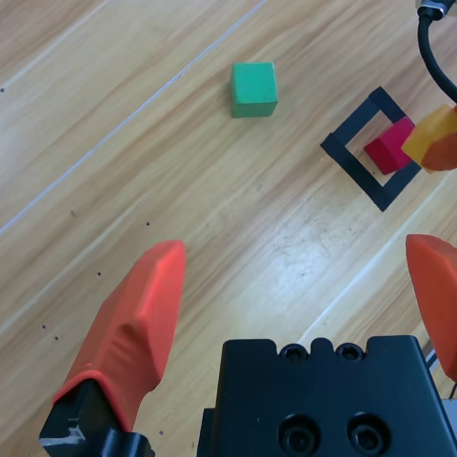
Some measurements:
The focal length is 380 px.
From this photo, how wide is the green cube located at <253, 80>? Report lengths in mm. 43 mm
